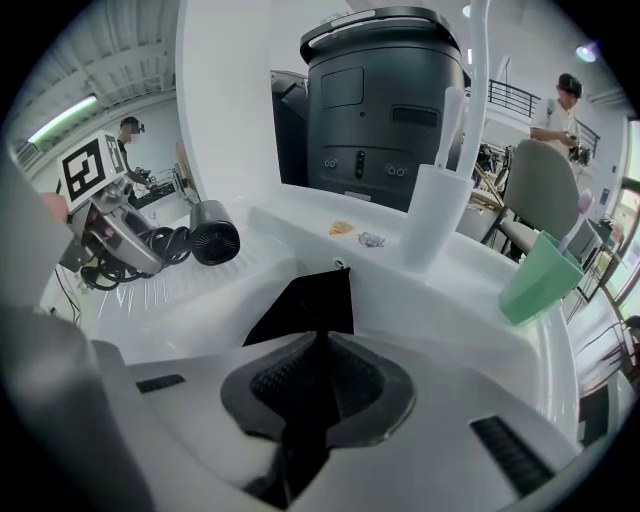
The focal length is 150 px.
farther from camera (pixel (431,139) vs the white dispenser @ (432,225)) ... Pixel (431,139).
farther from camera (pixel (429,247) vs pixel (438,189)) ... Pixel (429,247).
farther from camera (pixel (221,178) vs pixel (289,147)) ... Pixel (289,147).
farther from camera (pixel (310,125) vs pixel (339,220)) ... Pixel (310,125).
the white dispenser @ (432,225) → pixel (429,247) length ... 1.0 in.
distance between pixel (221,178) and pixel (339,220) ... 12.8 in.
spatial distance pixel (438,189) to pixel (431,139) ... 13.6 in.
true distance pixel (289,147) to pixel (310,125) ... 6.4 in.
